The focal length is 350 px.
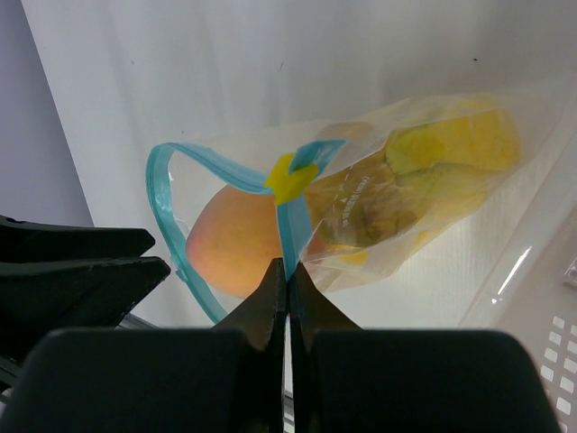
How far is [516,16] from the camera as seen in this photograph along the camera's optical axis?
0.202 meters

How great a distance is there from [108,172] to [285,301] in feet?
1.757

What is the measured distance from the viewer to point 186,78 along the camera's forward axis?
0.374 m

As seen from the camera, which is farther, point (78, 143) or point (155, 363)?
point (78, 143)

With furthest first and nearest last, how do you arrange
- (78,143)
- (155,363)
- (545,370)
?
(78,143) → (545,370) → (155,363)

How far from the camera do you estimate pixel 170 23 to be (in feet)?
1.179

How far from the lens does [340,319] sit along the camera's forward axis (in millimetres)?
84

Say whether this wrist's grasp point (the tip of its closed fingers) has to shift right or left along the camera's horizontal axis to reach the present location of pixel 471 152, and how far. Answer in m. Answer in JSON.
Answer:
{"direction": "right", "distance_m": 0.122}

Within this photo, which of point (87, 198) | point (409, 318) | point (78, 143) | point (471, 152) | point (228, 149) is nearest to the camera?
point (471, 152)

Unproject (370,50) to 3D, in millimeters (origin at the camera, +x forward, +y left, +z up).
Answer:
(255, -57, 123)

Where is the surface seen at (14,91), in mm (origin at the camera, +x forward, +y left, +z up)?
(563, 447, 208)

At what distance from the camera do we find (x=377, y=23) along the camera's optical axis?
9.69 inches

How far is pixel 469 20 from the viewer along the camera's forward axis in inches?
8.47

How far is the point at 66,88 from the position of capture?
0.531 m

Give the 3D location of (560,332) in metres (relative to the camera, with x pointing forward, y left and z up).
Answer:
(0.220, -0.169, -0.071)

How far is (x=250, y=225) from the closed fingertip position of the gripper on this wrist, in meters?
0.037

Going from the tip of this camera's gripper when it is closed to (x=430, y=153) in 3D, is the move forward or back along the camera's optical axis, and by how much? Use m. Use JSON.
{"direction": "forward", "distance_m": 0.094}

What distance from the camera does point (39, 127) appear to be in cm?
59.6

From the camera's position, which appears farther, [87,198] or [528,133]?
[87,198]

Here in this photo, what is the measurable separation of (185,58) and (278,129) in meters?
0.135

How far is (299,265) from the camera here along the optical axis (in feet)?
0.437

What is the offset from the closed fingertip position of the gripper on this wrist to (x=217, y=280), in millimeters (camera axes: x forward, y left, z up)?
(31, 36, -11)

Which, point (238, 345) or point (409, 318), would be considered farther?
point (409, 318)

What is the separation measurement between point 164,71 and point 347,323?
1.288ft

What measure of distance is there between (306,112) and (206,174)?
0.158 m

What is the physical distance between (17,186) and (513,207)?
27.58 inches

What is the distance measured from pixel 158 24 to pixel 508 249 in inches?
15.43
